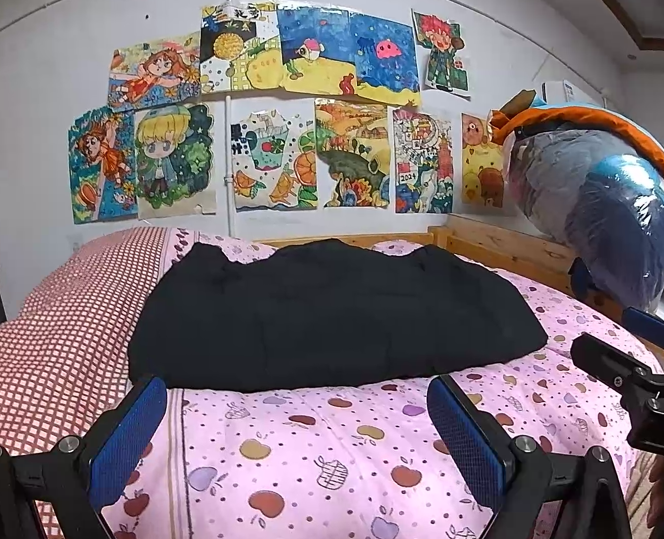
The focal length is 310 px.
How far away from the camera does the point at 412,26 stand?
90.1 cm

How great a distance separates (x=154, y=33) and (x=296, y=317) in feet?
3.458

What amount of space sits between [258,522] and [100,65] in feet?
3.992

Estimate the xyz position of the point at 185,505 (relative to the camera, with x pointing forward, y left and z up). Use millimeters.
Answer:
(126, 78, -132)

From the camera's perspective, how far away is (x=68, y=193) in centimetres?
76.1

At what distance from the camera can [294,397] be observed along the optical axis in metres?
0.263

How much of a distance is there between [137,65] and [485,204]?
135.9 cm

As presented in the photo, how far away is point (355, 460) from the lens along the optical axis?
0.176 meters

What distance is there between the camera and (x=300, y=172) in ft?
3.139

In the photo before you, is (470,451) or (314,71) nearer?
(470,451)

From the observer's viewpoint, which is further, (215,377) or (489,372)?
(489,372)

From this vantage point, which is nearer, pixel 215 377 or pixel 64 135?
pixel 215 377

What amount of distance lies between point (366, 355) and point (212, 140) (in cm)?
83.4

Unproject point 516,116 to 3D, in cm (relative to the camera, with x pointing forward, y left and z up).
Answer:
(68.7, -51.5, 41.7)

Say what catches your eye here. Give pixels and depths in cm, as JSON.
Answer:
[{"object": "black garment", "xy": [328, 316], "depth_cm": 31.1}, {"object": "quilt", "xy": [302, 467], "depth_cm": 16.6}]

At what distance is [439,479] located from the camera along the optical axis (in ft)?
0.537

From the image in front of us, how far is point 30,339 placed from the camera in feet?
0.740

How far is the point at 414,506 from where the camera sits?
14.3 cm
